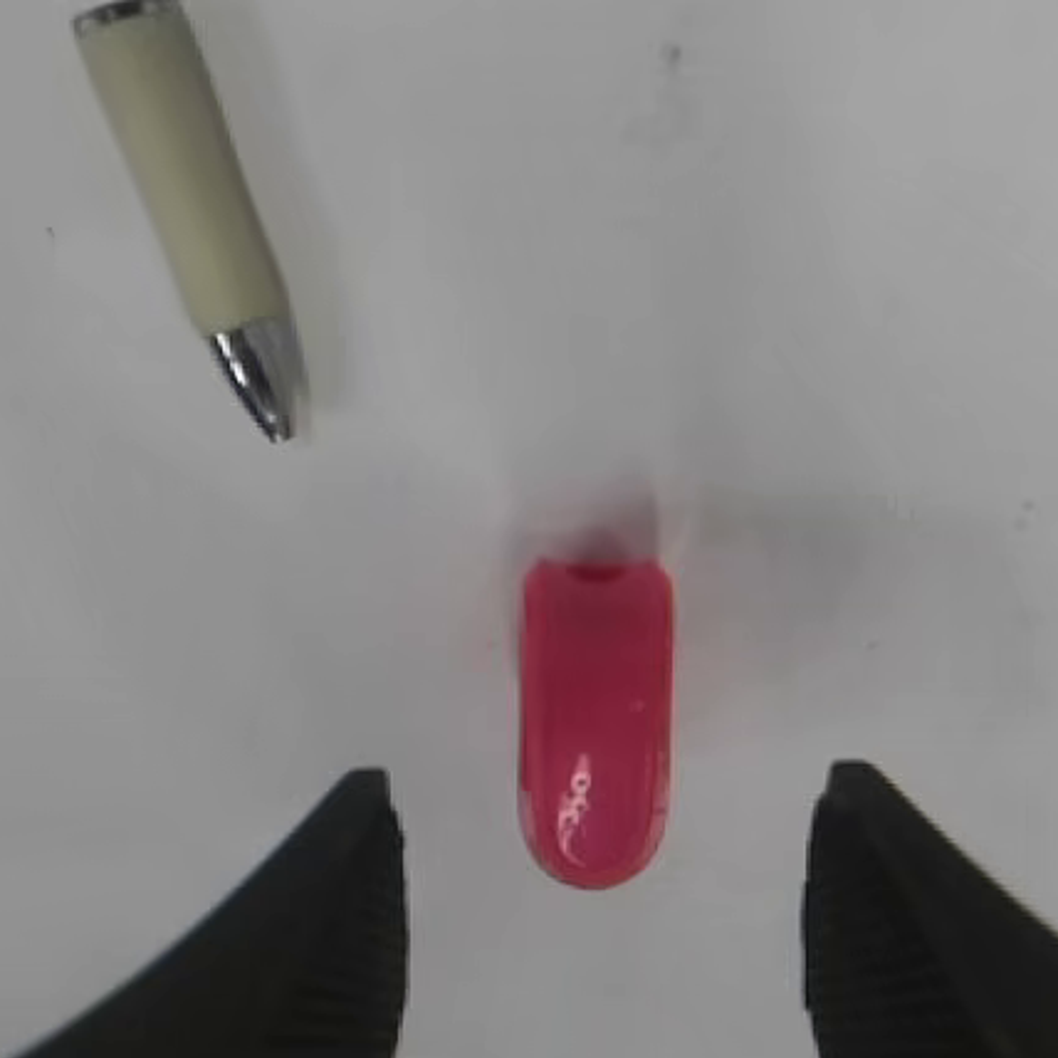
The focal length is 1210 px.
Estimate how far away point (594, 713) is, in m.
0.15
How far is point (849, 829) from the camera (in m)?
0.10
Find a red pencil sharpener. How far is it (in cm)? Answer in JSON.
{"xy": [599, 715], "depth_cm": 14.9}
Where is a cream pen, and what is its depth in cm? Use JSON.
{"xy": [191, 198], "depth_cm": 15.1}
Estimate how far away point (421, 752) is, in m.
0.19
